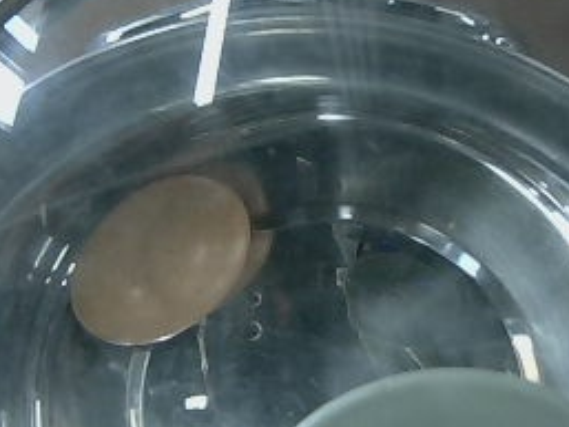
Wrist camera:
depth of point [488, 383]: 16 centimetres
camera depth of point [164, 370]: 28 centimetres
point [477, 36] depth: 23 centimetres
